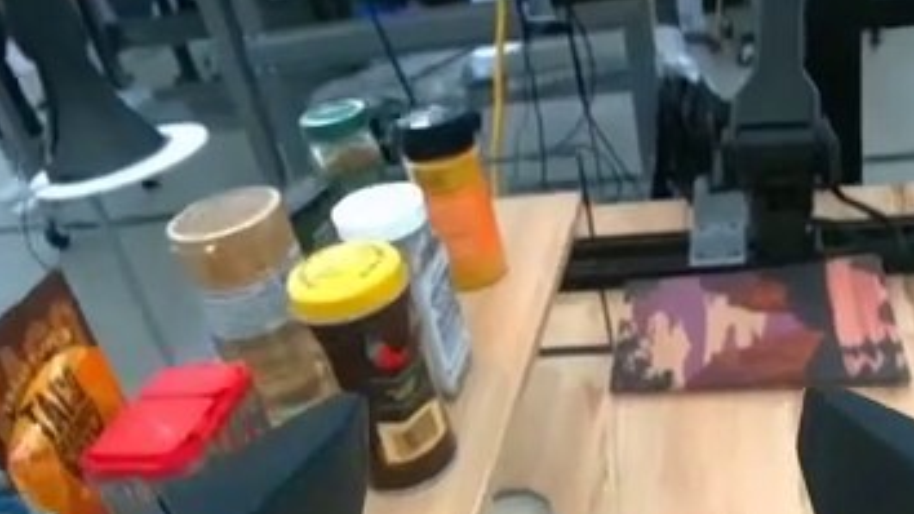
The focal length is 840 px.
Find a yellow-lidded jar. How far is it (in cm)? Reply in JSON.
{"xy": [349, 282], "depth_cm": 33.4}
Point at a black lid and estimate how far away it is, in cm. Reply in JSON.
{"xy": [437, 130], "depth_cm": 48.3}
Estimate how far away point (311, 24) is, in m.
2.748
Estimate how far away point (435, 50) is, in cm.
249.6
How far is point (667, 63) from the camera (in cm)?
250.6
